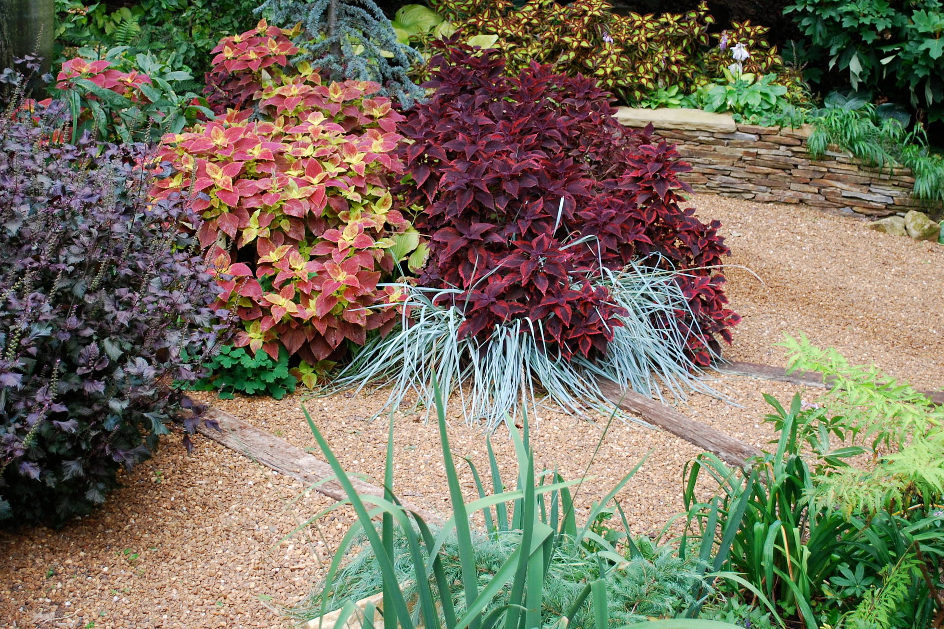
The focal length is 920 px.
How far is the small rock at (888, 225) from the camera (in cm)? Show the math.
Edges: (866, 224), (905, 230)
True span ~ 25.2 cm
Span in pixels = sqrt((905 - 866)**2 + (230 - 224)**2) = 39 px
Distance = focal length * true span / span in pixels = 920 * 25.2 / 39 = 594.5 cm
